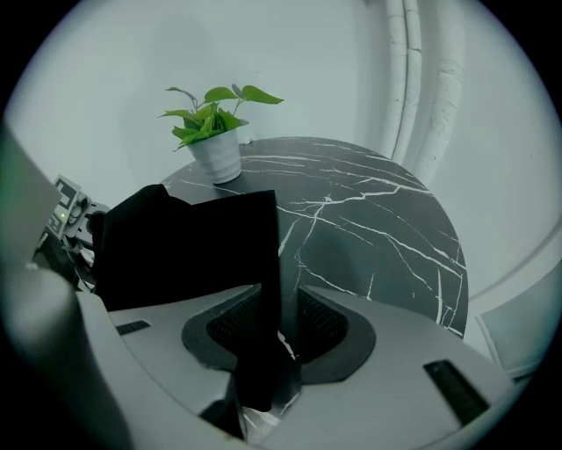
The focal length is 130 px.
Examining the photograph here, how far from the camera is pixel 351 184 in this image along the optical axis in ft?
0.697

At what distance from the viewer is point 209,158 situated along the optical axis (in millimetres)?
220

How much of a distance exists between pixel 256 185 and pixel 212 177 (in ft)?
0.350

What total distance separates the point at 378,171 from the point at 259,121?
51.8 cm

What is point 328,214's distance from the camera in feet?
0.557

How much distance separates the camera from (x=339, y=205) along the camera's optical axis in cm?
17.9

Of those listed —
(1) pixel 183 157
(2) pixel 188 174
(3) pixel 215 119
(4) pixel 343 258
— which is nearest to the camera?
(4) pixel 343 258

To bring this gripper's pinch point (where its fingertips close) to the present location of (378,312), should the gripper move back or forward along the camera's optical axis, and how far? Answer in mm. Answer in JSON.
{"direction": "back", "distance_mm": 50}

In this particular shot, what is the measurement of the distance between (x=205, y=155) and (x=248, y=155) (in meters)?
0.204

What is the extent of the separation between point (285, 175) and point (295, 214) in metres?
0.119

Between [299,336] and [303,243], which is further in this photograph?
[303,243]

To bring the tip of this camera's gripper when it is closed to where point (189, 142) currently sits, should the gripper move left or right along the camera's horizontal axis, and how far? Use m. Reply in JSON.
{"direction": "left", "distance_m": 0.145}

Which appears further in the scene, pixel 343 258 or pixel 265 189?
pixel 265 189

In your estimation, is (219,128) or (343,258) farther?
(219,128)

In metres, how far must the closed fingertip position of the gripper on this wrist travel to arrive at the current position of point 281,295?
0.020

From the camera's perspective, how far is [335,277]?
11.3 centimetres

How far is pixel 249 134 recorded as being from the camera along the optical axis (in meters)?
0.519

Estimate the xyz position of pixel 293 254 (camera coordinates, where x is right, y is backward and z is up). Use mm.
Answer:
(13, -136, -33)

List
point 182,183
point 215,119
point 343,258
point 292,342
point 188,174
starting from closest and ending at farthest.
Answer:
point 292,342
point 343,258
point 215,119
point 182,183
point 188,174

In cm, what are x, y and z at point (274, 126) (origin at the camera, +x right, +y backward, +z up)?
(-3.0, -52.3, 43.6)

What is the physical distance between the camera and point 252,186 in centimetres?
24.4

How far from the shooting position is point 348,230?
5.79 inches

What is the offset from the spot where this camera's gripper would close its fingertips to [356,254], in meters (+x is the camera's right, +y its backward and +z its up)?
(0.085, -0.018, 0.020)

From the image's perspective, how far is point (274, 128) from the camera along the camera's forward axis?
1.743 ft

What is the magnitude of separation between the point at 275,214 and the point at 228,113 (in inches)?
7.46

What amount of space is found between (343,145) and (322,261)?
1.329 feet

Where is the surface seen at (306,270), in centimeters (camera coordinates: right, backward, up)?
(2.5, -12.2, -4.6)
